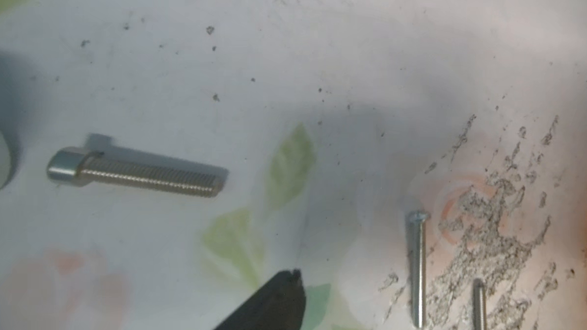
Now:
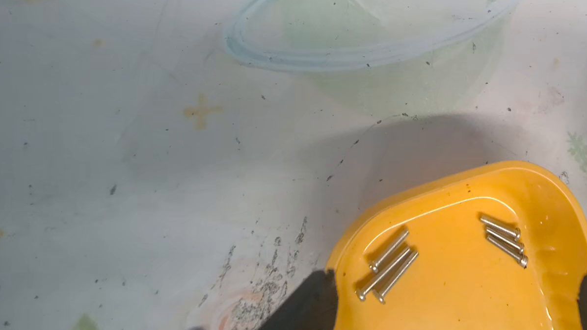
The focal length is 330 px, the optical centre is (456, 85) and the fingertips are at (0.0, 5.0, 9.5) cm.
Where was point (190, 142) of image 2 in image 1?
out of view
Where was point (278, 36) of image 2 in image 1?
out of view
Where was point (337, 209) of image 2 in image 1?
out of view
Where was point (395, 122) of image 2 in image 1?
out of view
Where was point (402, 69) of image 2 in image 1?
out of view
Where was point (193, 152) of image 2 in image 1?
out of view
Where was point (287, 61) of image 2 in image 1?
out of view
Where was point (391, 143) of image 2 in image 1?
out of view
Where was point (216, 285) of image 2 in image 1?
[447, 156]
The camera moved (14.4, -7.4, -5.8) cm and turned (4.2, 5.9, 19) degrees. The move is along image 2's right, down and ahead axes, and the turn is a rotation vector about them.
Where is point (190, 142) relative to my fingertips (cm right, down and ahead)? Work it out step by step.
Same point in image 1: out of view, so can't triangulate
Depth by eye ≈ 22.6 cm
Right of the camera ≈ -18.2 cm
Down from the camera ≈ 3.6 cm
Offset = (right, down, depth) - fingertips = (-18.2, 3.6, 22.6) - (0.0, 5.0, 9.5) = (-18.2, -1.4, 13.1) cm
If I closed now, would that point be between the fingertips? no
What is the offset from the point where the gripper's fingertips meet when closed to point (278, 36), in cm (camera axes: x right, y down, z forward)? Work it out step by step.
Same point in image 1: out of view, so can't triangulate
Depth by eye ≈ 26.2 cm
Right of the camera ≈ -14.1 cm
Down from the camera ≈ -3.7 cm
Offset = (right, down, depth) - fingertips = (-14.1, -3.7, 26.2) - (0.0, 5.0, 9.5) = (-14.1, -8.7, 16.7) cm
If I closed now, would that point be between the fingertips? no
